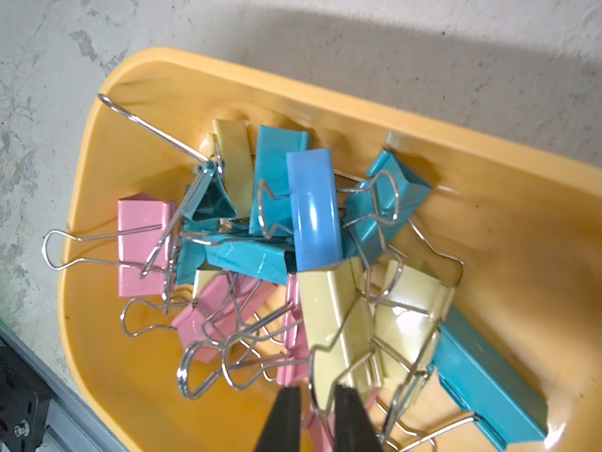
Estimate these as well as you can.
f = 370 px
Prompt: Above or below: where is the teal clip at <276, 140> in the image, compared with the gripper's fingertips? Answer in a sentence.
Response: The teal clip at <276, 140> appears above the gripper's fingertips in the image.

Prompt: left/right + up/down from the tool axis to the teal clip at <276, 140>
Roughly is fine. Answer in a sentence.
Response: Shift it 21 mm left and 33 mm up.

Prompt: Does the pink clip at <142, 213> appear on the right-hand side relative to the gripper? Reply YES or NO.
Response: NO

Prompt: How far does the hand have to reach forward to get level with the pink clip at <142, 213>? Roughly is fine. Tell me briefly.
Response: About 106 mm.

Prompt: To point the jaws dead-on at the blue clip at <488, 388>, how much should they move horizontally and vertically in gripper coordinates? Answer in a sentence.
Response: Move 64 mm right and 33 mm down.

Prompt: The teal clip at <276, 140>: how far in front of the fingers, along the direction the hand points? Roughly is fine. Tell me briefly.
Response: Close to 110 mm.

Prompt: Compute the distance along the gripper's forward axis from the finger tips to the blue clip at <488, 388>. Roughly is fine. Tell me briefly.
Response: Something like 33 mm.

